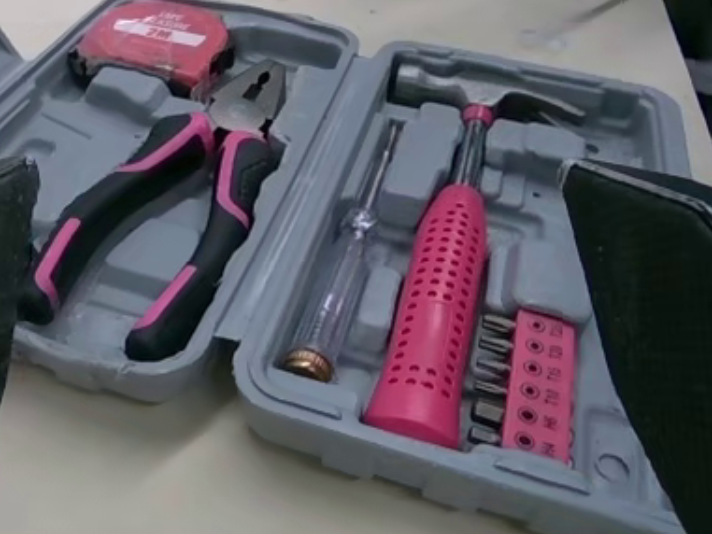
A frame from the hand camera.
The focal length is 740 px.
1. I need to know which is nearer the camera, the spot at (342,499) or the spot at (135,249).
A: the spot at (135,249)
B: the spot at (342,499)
B: the spot at (342,499)
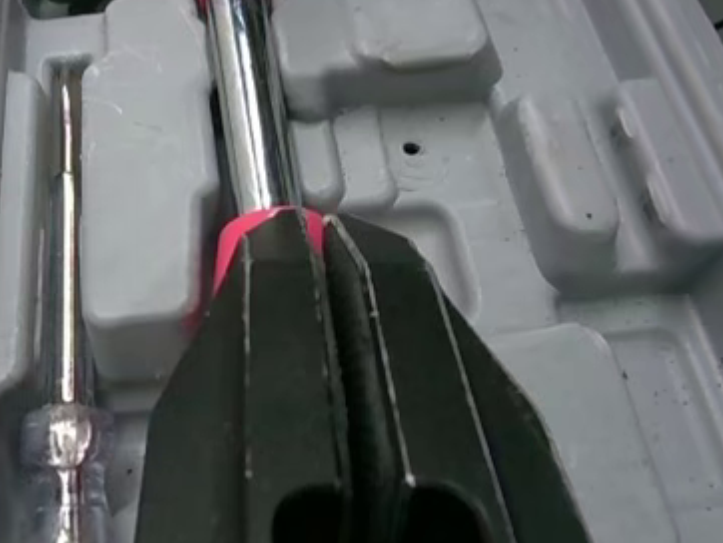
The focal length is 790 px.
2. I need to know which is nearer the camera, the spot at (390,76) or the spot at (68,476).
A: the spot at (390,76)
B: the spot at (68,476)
B: the spot at (68,476)
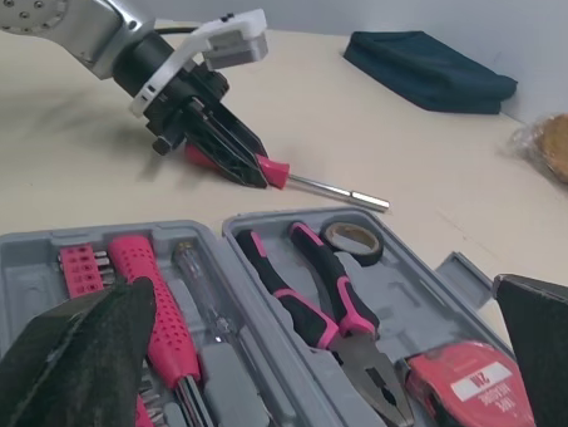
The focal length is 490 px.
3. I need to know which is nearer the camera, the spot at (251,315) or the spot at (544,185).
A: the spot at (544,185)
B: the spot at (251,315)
B: the spot at (251,315)
